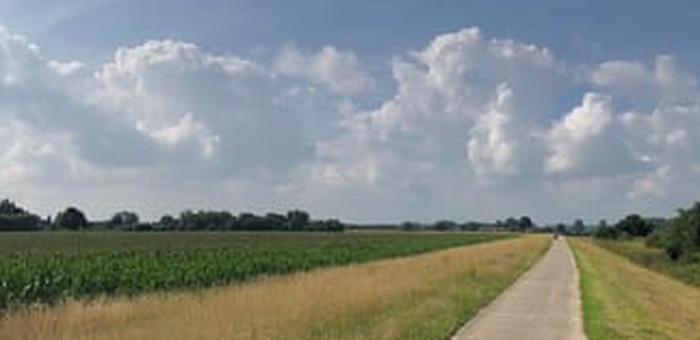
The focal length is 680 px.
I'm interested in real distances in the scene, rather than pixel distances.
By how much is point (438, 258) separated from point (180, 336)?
32.9 metres

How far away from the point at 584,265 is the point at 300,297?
117 ft

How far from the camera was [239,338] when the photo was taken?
1184 centimetres

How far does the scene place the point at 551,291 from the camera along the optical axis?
89.1 feet

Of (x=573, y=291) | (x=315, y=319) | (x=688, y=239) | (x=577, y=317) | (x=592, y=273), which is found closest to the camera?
(x=315, y=319)

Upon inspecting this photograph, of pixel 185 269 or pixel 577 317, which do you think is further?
pixel 185 269

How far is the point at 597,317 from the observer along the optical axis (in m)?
17.9

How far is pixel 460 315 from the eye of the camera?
18.0 m

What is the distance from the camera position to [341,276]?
89.1 feet

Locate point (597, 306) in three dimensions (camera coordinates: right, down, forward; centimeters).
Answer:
(802, 445, 2080)

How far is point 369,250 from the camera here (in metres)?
58.8

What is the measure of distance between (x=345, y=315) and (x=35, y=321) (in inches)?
251

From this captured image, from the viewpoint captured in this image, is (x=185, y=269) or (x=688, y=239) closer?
(x=185, y=269)

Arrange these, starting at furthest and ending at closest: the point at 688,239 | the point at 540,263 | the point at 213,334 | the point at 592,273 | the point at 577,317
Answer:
the point at 688,239
the point at 540,263
the point at 592,273
the point at 577,317
the point at 213,334

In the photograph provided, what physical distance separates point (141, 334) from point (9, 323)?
11.0ft

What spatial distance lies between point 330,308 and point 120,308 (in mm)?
4803

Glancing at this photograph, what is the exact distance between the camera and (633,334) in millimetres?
14355

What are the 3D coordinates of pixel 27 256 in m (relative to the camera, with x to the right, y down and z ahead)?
(-13.82, 3.93, 32.48)

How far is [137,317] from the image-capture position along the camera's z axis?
52.7 ft

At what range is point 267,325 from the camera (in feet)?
46.1

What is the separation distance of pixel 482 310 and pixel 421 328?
17.2ft

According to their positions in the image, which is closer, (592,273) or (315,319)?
(315,319)

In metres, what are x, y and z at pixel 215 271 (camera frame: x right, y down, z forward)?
(-5.26, 4.25, 28.91)
